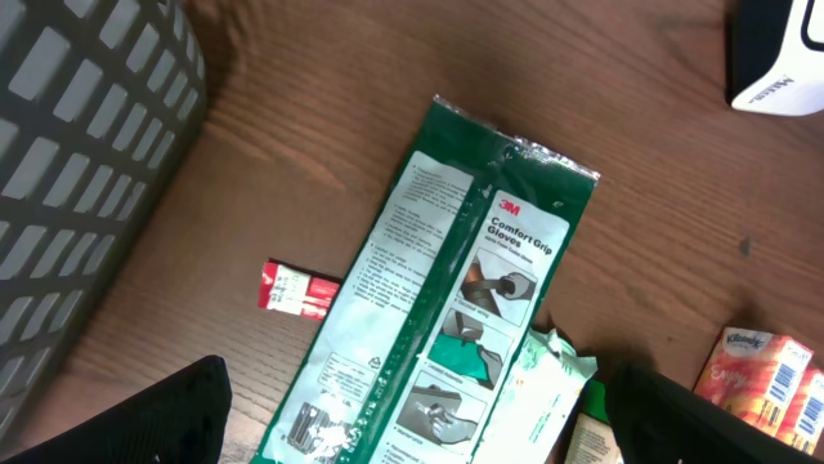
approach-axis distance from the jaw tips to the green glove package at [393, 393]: 13.6 centimetres
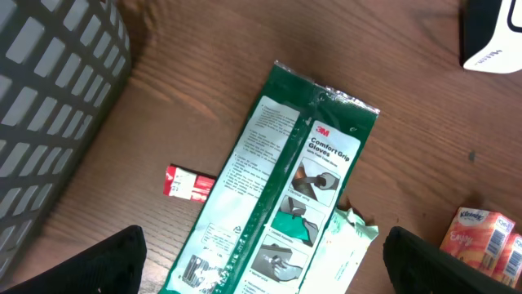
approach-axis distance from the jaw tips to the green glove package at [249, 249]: 13.6 centimetres
